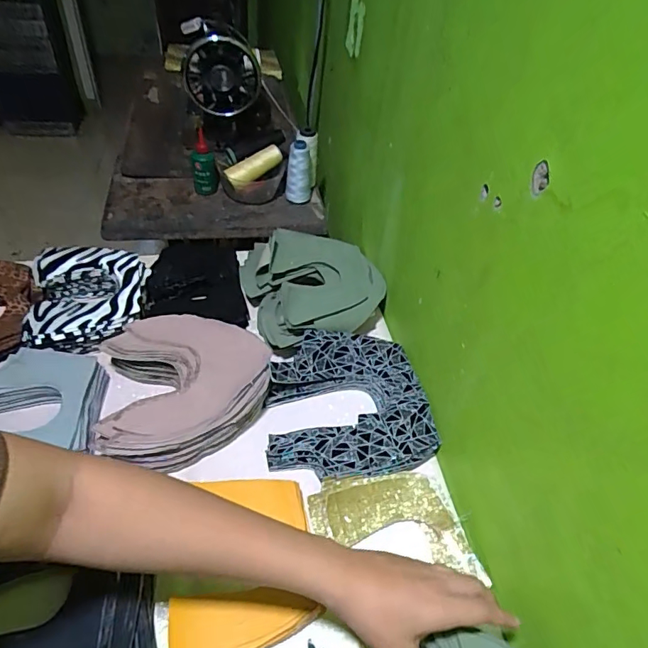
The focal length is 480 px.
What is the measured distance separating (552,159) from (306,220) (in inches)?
23.29

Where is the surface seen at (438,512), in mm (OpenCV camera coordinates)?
(119, 193, 495)

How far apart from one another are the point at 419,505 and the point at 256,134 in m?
0.78

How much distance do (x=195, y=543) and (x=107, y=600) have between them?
15.3 cm

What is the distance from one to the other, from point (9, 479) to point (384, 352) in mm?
432

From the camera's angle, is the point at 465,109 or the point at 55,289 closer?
the point at 465,109

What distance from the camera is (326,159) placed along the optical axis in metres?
1.03

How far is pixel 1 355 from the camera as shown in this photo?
575 mm

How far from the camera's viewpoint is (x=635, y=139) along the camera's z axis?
0.853 feet

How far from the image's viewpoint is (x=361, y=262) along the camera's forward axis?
690mm

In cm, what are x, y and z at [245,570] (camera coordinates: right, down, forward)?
(-5.4, 16.9, 33.3)

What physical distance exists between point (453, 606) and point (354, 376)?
0.949 ft

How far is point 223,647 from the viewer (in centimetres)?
39.8

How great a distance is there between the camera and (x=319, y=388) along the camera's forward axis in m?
0.60

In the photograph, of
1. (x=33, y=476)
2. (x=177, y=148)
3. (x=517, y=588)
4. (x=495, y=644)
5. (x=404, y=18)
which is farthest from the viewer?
(x=177, y=148)

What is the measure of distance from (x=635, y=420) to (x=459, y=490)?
0.26m

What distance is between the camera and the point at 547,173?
0.33 meters

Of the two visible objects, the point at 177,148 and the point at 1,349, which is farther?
the point at 177,148

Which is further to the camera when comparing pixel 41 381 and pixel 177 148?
pixel 177 148

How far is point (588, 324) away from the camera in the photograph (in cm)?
30.5

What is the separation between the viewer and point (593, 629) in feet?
1.07

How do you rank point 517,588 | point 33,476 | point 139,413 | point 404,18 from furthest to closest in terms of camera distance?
point 404,18 > point 139,413 > point 517,588 > point 33,476

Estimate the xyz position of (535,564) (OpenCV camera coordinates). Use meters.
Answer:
(0.168, 0.190, 0.380)
